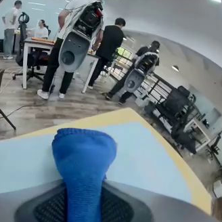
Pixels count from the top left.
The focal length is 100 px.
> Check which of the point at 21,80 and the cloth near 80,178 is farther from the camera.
the point at 21,80
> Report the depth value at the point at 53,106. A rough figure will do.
139 centimetres
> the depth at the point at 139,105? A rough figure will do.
319 centimetres
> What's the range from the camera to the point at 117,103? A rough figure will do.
255 centimetres
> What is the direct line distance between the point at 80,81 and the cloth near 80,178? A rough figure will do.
280 centimetres
